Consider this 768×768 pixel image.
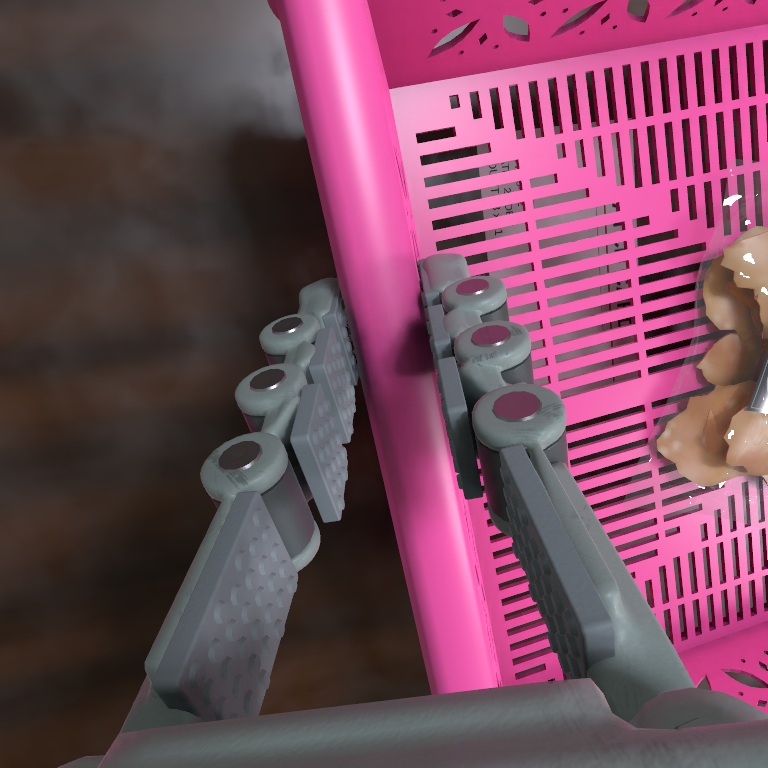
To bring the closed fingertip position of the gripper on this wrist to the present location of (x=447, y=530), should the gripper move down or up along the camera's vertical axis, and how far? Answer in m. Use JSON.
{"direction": "down", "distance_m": 0.053}

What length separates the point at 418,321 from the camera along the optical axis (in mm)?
143

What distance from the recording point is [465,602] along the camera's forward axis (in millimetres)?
161

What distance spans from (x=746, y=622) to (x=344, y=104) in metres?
0.27

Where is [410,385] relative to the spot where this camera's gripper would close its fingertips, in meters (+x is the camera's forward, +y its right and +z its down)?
(-0.003, 0.005, 0.013)

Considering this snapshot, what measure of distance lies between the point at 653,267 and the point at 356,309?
0.13m

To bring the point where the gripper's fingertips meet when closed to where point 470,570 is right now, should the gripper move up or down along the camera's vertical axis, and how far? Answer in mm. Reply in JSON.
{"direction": "down", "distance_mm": 65}

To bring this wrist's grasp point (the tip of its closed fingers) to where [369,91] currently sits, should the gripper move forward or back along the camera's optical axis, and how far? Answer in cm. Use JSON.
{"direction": "back", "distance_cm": 1.8}

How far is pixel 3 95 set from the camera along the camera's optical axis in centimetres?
21.3

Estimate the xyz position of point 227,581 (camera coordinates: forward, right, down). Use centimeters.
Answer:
(8.0, -2.2, 2.7)

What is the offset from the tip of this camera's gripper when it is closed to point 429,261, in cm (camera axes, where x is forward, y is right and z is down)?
(0.2, 1.1, -1.9)

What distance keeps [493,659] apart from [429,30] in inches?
7.54

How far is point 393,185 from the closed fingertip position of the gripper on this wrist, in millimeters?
37

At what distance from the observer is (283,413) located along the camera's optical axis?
109 millimetres

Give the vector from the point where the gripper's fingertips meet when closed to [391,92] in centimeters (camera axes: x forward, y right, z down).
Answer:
(3.4, 0.1, -8.0)

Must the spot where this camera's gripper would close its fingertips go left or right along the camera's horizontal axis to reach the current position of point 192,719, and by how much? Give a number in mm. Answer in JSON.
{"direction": "left", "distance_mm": 24}

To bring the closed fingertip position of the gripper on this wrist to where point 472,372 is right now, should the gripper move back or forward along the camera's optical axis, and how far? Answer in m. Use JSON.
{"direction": "back", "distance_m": 0.044}

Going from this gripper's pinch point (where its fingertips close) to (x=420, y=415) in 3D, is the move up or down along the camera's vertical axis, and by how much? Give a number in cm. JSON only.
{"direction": "down", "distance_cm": 2.1}

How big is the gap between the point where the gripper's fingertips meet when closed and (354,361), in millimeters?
12

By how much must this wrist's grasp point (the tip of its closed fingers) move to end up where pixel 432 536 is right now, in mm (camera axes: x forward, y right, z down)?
(6, 12, 54)
